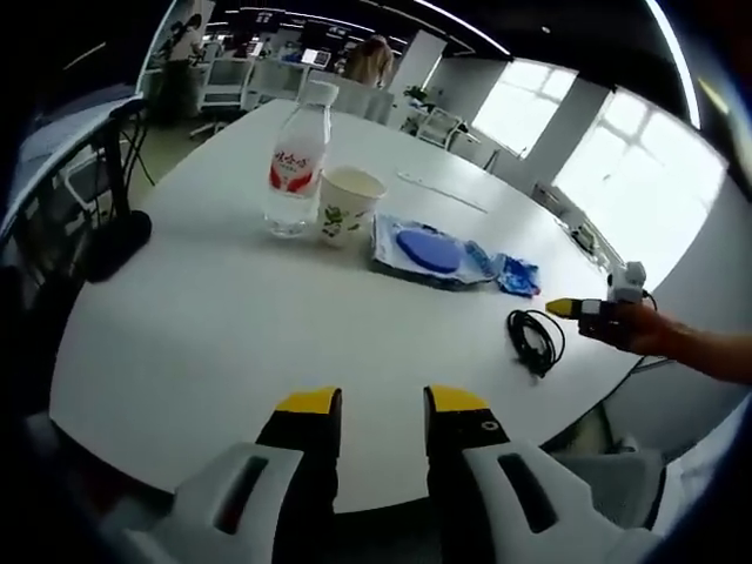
Which is more close to camera, the paper cup or the blue disc?
Measured from the camera, the closer of the paper cup and the blue disc is the paper cup.

How wide does the paper cup measure?
The real width of the paper cup is roughly 62 mm.

Can you estimate how far the paper cup at (350, 193) is from the blue disc at (431, 252)?
Going straight from the blue disc at (431, 252) to the paper cup at (350, 193) covers 159 mm.

